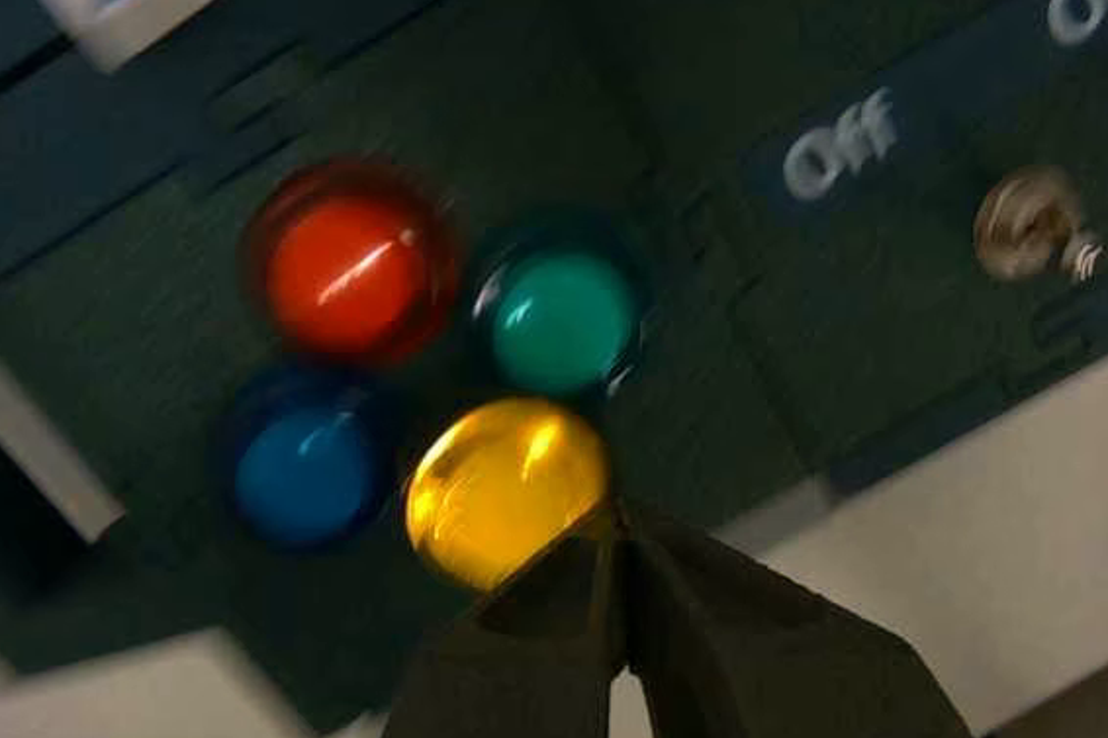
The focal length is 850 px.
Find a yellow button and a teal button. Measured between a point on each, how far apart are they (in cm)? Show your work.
Yellow button: pixel (509, 482), depth ≈ 14.2 cm
Teal button: pixel (566, 314), depth ≈ 13.5 cm
Difference across the image ≈ 2.9 cm
Depth difference = 14.2 - 13.5 = 0.7 cm
Straight-line distance = sqrt(difference across the image^2 + depth difference^2) = sqrt(2.9^2 + 0.7^2) = 3.0 cm
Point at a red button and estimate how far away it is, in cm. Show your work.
Pixel: (359, 261)
Opposite edges: (345, 162), (369, 360)
Size in the image = sqrt((369 - 345)^2 + (360 - 162)^2) = 199 px
Real size ≈ 3.1 cm
Depth = focal length * real size / size in the image = 850 * 3.1 / 199 = 13.2 cm
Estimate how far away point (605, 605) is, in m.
0.097
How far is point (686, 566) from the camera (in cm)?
10.8
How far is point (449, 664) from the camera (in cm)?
8.1
